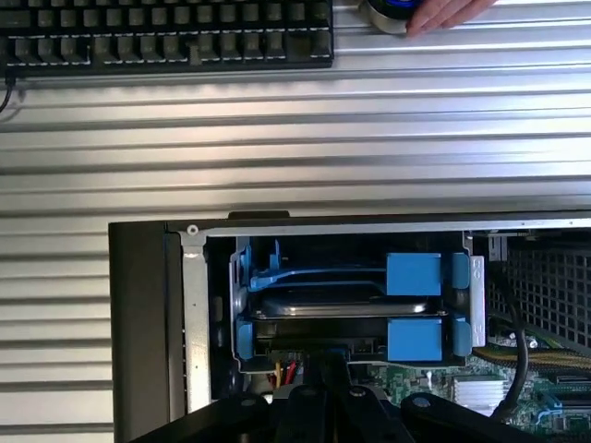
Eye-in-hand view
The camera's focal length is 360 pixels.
> So which is further, the point at x=530, y=17 or the point at x=462, y=261? Answer in a sentence.
Between the point at x=462, y=261 and the point at x=530, y=17, the one that lies farther from the camera is the point at x=530, y=17.
> How much farther than the point at x=148, y=247 is the point at x=448, y=47 from the camera? Answer in a sentence.
Depth-wise, the point at x=448, y=47 exceeds the point at x=148, y=247 by 17.3 cm.
> Which one's nearer, the disk @ x=346, y=303 or the point at x=472, y=370? Answer in a sentence.
For the disk @ x=346, y=303 versus the point at x=472, y=370, closer to the camera is the disk @ x=346, y=303.
